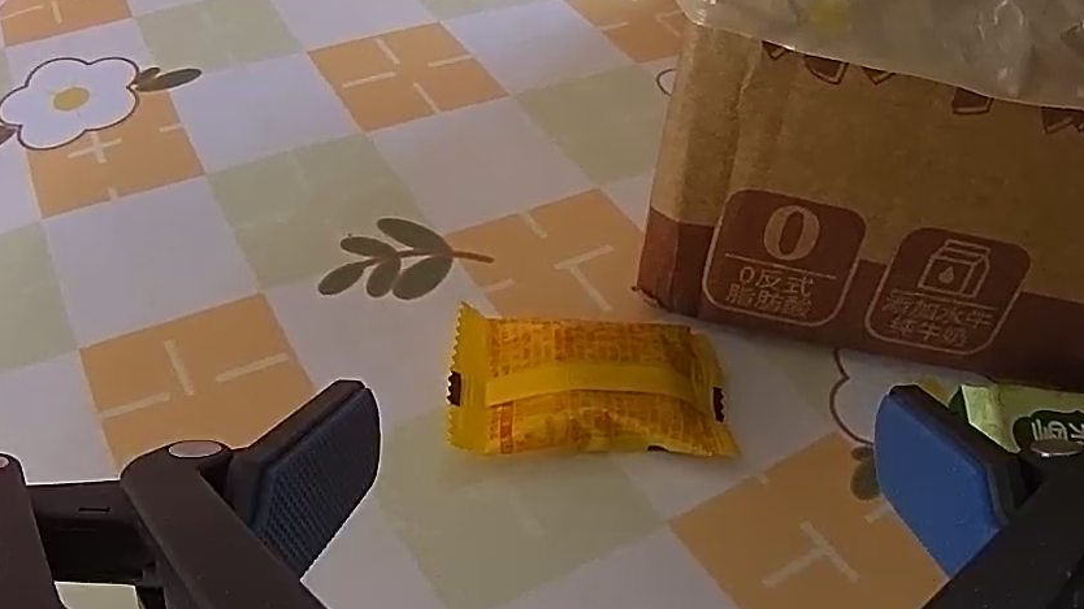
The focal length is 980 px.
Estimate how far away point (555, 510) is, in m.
0.22
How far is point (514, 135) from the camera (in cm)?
31.7
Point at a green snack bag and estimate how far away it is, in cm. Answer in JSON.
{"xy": [1014, 413], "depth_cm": 23.2}
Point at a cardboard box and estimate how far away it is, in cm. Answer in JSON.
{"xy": [833, 201], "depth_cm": 22.6}
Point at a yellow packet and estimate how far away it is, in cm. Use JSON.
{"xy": [523, 383], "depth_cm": 23.5}
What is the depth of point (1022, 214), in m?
0.22
